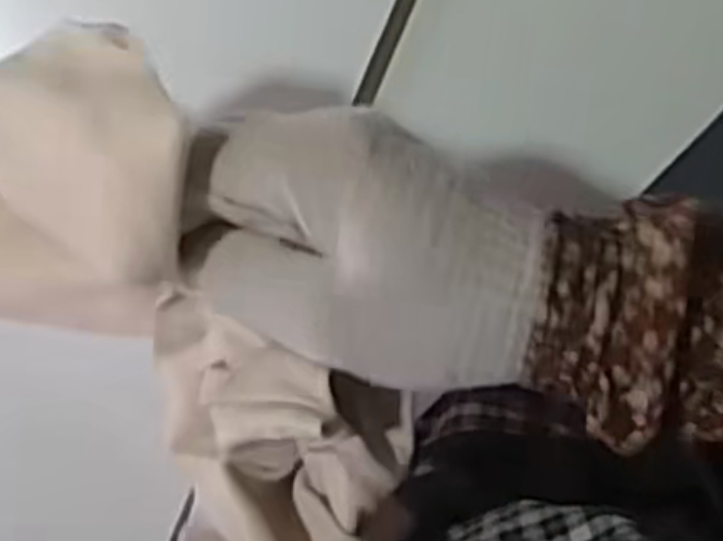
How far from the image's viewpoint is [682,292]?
1.038 feet

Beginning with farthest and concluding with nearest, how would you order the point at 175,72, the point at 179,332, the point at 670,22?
the point at 175,72 → the point at 670,22 → the point at 179,332

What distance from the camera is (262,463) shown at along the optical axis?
36.2 centimetres

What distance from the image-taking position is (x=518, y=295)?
1.049 ft

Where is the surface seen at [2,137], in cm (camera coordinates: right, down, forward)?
(-11.1, -4.1, 35.3)

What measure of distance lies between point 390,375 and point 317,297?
31mm

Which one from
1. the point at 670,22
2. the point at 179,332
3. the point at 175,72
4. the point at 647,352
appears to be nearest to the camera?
the point at 647,352

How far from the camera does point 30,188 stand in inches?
13.77

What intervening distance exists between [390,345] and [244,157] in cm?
6.8

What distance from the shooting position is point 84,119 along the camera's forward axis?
328 millimetres

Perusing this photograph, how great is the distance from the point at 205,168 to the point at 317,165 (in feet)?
0.108

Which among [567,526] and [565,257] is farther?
[567,526]

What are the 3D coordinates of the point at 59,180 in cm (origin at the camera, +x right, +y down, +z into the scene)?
(-9.0, -2.7, 33.8)

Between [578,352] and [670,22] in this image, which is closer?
[578,352]

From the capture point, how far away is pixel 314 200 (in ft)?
1.052

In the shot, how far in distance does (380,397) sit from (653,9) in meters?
0.278

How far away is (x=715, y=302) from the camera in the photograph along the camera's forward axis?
0.331 m

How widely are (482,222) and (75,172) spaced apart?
0.120 m

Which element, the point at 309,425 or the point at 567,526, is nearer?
the point at 309,425

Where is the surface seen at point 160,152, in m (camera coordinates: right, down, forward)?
(-0.055, -0.033, 0.312)

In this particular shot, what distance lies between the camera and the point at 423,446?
0.467 m

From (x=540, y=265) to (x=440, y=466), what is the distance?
152 millimetres

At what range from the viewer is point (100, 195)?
32.5 centimetres
